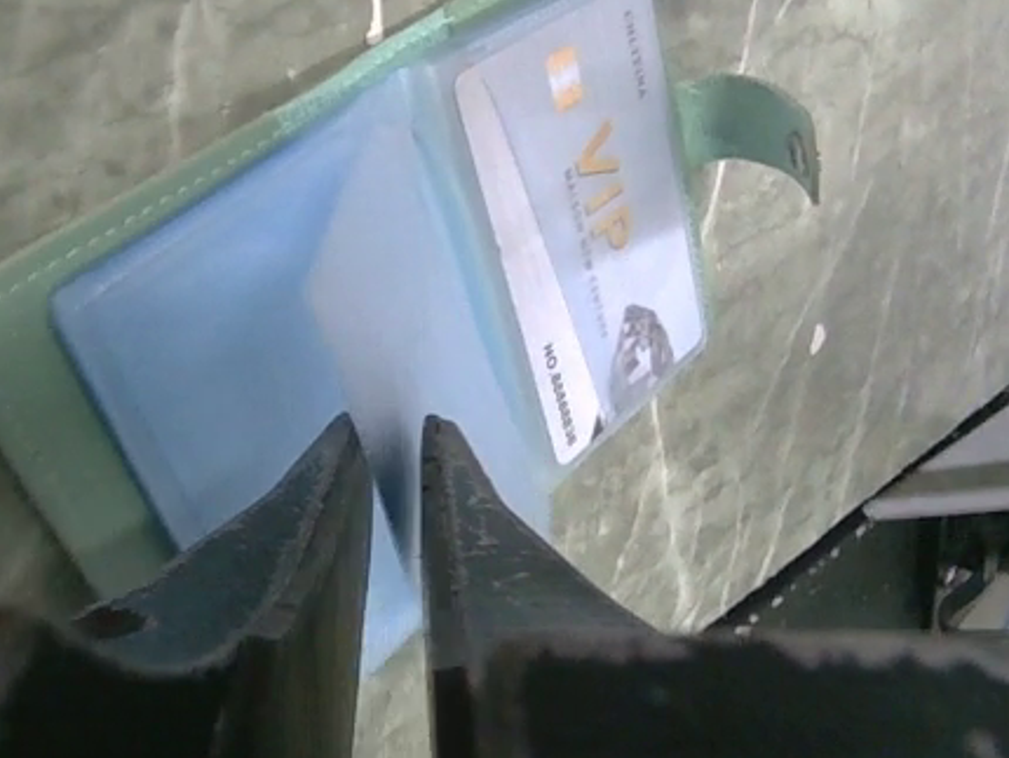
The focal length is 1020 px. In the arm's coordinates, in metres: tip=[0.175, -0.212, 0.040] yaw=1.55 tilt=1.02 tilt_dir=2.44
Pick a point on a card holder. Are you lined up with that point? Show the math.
Card holder: pixel (285, 292)
Spot straight below the gripper: (290, 403)
Error right in the image ~ -0.001 m
Error up in the image ~ 0.019 m
Image right, in the arm's axes = (cos(yaw), sin(yaw)) = (cos(1.55), sin(1.55)) = (0.021, 1.000)
Image up, in the arm's axes = (-sin(yaw), cos(yaw)) = (-1.000, 0.021)
Move = error right * image right + error up * image up = -0.001 * (0.021, 1.000) + 0.019 * (-1.000, 0.021) = (-0.019, -0.001) m
Goal = tip + move = (0.175, -0.212) + (-0.019, -0.001) = (0.156, -0.213) m
Distance to move = sqrt((-0.019)**2 + (-0.001)**2) = 0.019 m
Lined up (within 0.02 m)? 0.019 < 0.02, so yes
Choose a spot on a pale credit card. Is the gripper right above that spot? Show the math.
Pale credit card: pixel (561, 99)
Spot straight below the gripper: (290, 403)
Error right in the image ~ 0.057 m
Error up in the image ~ 0.051 m
Image right, in the arm's axes = (cos(yaw), sin(yaw)) = (cos(1.55), sin(1.55)) = (0.021, 1.000)
Image up, in the arm's axes = (-sin(yaw), cos(yaw)) = (-1.000, 0.021)
Move = error right * image right + error up * image up = 0.057 * (0.021, 1.000) + 0.051 * (-1.000, 0.021) = (-0.050, 0.058) m
Goal = tip + move = (0.175, -0.212) + (-0.050, 0.058) = (0.125, -0.154) m
Distance to move = sqrt((-0.050)**2 + 0.058**2) = 0.077 m
Lined up (within 0.02 m)? 0.077 >= 0.02, so no
